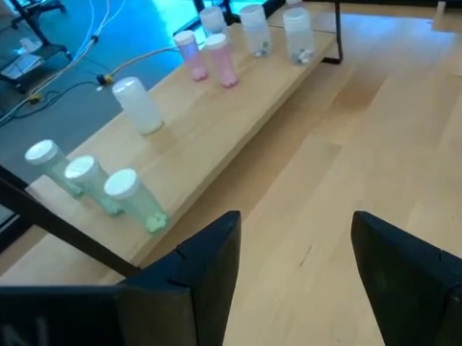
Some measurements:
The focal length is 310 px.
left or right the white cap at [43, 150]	left
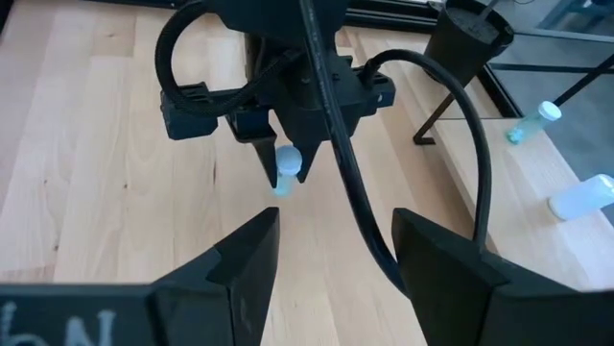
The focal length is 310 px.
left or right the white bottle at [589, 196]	right
